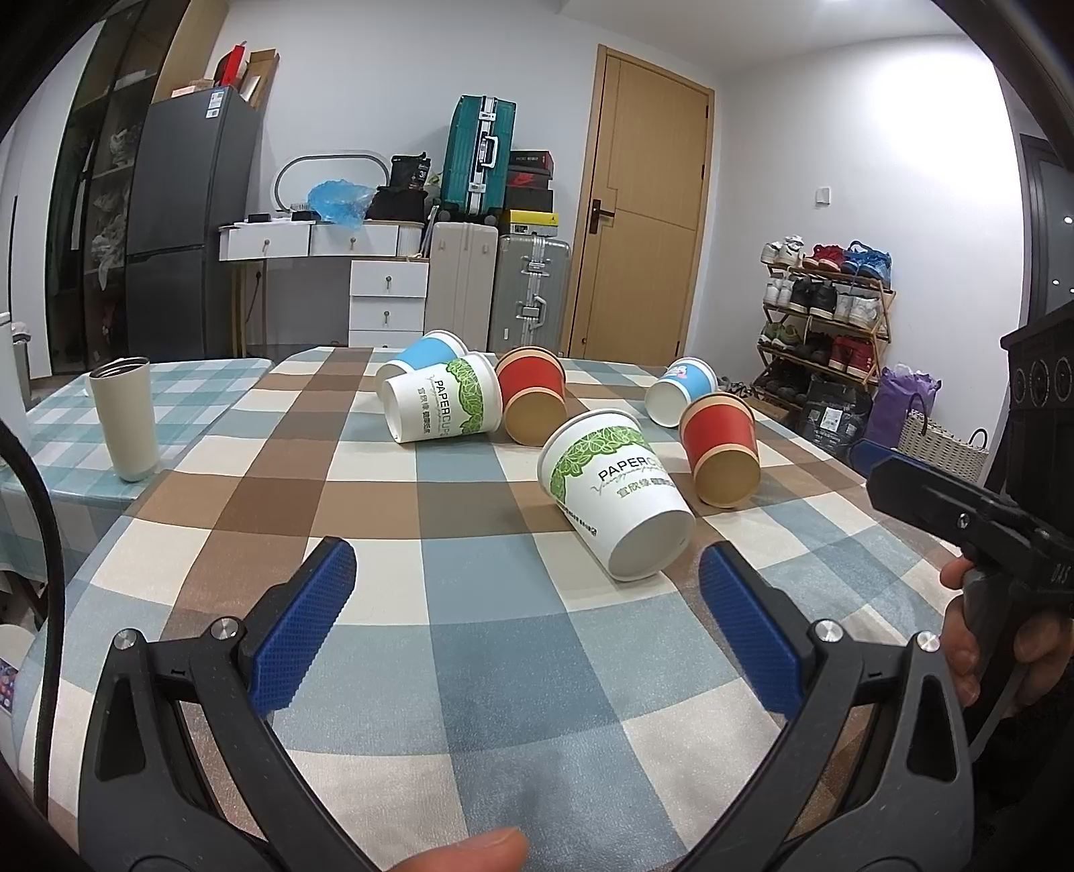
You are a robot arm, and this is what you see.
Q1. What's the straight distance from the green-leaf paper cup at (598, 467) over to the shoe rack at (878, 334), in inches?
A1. 74.9 inches

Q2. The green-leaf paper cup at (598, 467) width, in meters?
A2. 0.059 meters

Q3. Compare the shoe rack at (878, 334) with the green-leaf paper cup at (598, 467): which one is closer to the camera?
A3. the green-leaf paper cup

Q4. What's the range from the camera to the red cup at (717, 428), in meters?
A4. 0.305 meters

